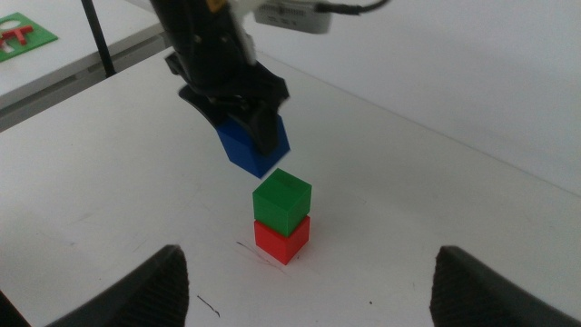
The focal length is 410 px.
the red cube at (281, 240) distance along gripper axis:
12.6 inches
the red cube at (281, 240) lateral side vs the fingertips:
left
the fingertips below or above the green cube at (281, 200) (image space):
below
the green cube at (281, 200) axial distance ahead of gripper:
12.1 inches
